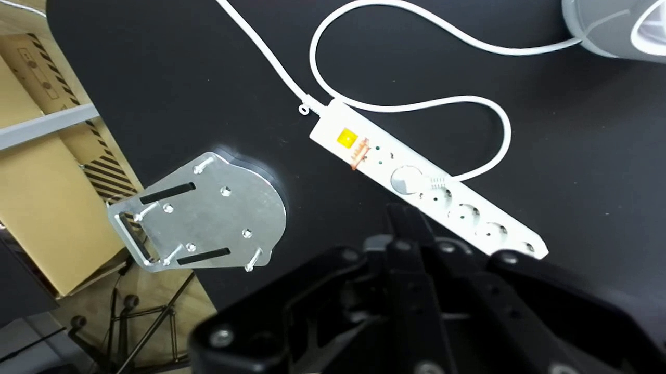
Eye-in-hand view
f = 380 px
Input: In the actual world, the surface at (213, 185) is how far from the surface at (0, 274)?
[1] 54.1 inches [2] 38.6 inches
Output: 2
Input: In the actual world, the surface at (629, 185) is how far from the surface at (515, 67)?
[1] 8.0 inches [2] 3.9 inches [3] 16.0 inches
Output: 1
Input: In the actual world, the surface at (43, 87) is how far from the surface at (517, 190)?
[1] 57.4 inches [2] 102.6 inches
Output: 1
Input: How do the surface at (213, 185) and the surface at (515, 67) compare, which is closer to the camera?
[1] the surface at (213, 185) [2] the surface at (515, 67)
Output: 2
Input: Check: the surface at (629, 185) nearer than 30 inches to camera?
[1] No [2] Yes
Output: 2
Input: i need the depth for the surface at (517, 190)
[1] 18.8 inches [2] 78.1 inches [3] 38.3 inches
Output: 1
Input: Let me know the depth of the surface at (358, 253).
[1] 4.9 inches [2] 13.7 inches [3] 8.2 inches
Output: 1
